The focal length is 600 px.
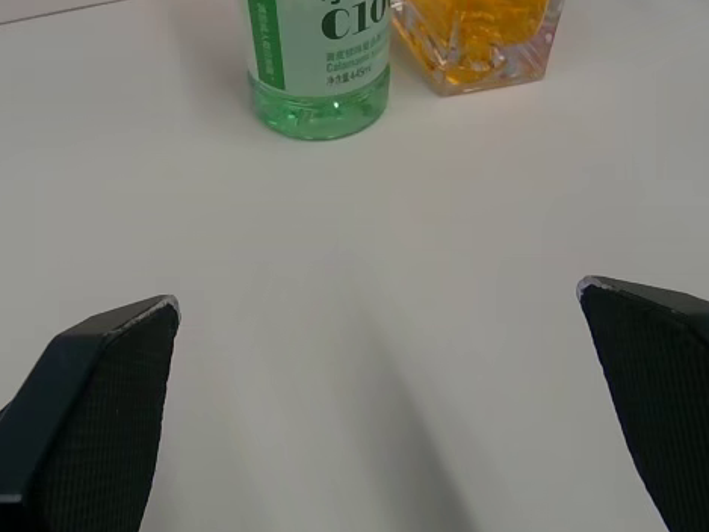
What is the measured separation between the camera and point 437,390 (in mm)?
177

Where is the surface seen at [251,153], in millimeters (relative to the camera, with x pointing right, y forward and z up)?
(-43, 247, 47)

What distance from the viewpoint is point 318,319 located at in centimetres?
19.4

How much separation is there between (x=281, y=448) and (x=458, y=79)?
0.17 m

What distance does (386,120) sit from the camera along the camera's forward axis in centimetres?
26.1

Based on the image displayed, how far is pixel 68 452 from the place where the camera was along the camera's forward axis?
60 mm

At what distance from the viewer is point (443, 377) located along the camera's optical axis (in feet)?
0.59

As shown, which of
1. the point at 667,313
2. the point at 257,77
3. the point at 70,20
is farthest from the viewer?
the point at 70,20

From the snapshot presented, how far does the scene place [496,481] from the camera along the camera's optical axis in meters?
0.16

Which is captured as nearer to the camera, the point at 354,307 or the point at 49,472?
the point at 49,472

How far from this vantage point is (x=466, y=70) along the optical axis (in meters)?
0.26

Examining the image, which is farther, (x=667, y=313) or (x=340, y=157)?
(x=340, y=157)

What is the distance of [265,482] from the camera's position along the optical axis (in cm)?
15.9

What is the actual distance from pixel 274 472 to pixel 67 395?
4.19 inches

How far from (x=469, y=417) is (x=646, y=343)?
0.09 m

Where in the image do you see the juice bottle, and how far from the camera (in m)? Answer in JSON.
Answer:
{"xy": [312, 11], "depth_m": 0.204}

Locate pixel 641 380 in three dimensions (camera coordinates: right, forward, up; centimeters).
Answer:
(4.1, 8.7, -1.6)

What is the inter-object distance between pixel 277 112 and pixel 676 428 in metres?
0.20
